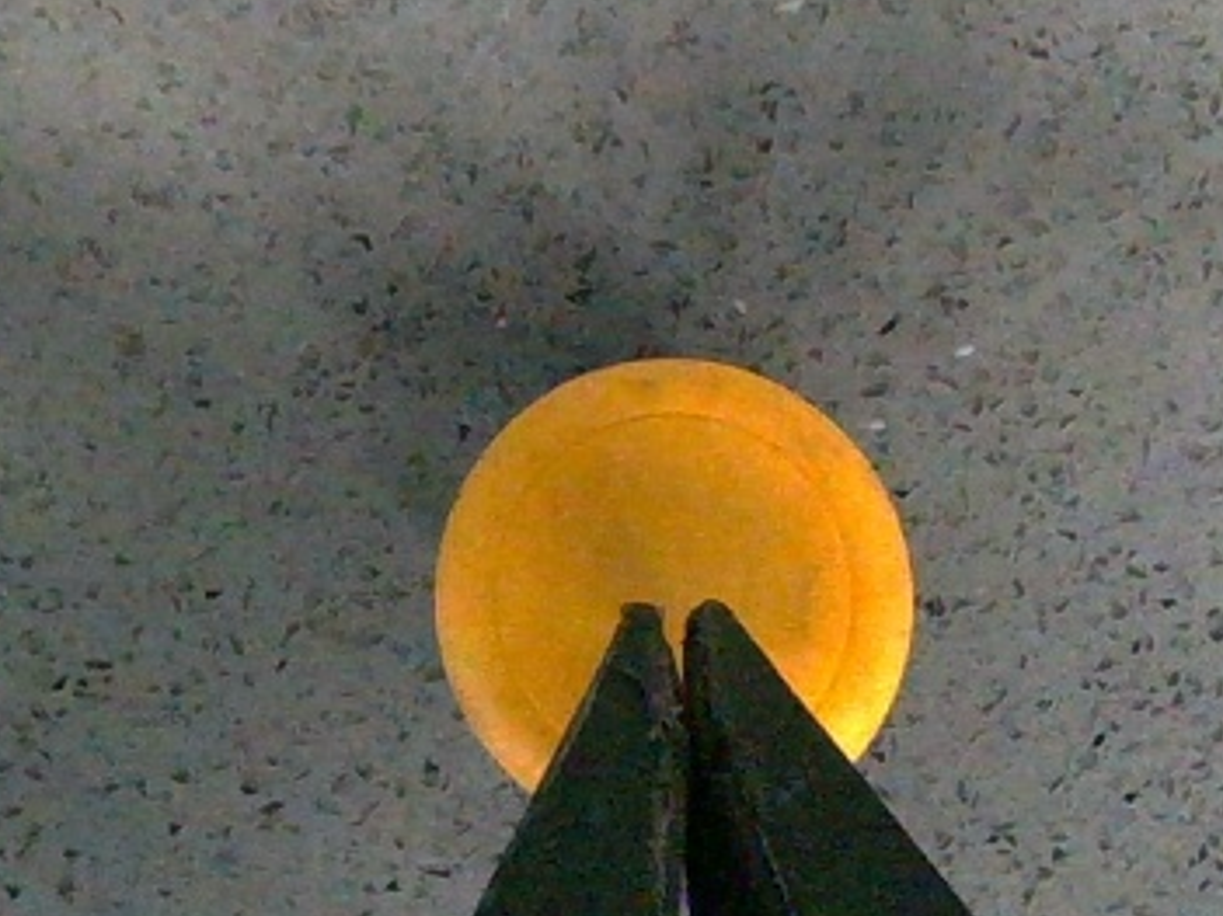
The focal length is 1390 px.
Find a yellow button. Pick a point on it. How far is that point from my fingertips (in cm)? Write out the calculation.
Where the fingertips would meet: pixel (674, 648), depth ≈ 10.0 cm
Yellow button: pixel (670, 485), depth ≈ 10.3 cm
Forward = object depth - fingertip depth = 10.3 - 10.0 = 0.3 cm
Right of the fingertips ≈ 0.0 cm
Down from the fingertips ≈ -1.1 cm
Total distance = sqrt(forward^2 + right^2 + down^2) = sqrt(0.3^2 + 0.0^2 + (-1.1)^2) = 1.1 cm
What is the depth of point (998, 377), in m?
0.175
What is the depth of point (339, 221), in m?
0.183
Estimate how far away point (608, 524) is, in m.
0.103
